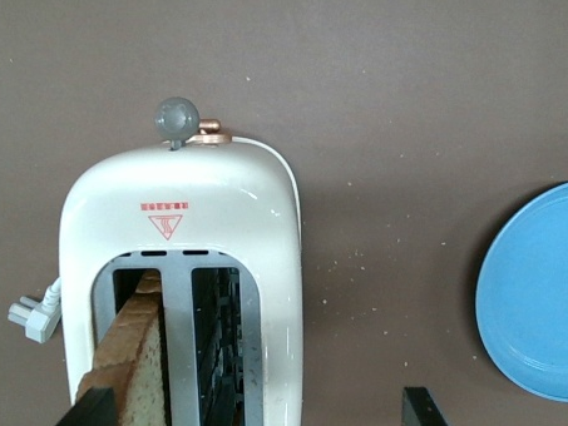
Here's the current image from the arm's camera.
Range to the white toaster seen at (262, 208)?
250 mm
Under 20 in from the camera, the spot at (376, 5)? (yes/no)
Yes
